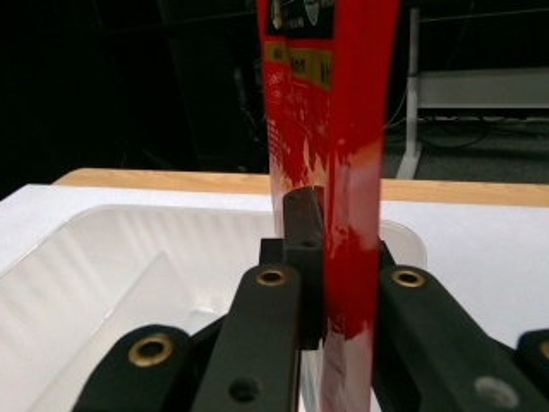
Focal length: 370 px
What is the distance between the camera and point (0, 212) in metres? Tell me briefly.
Roughly 0.499 meters from the viewpoint.
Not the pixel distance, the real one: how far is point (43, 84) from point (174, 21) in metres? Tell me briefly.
approx 0.444 meters
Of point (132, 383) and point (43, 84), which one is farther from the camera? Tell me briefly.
Point (43, 84) is farther.
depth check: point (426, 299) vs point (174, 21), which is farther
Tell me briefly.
Point (174, 21) sits farther back.
